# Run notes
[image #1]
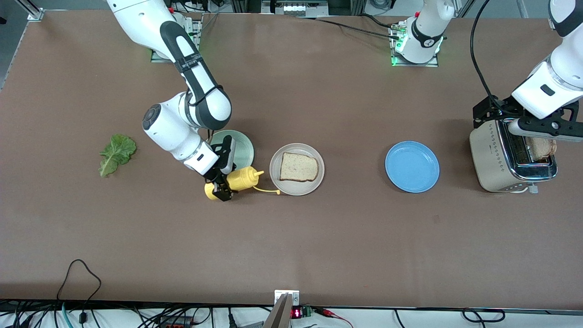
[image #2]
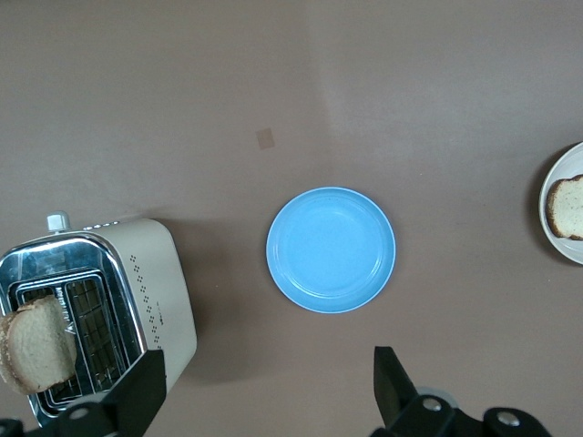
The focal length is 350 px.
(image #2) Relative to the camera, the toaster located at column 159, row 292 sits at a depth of 0.473 m.
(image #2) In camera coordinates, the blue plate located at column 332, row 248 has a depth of 0.559 m.
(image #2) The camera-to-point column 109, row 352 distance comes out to 0.419 m.
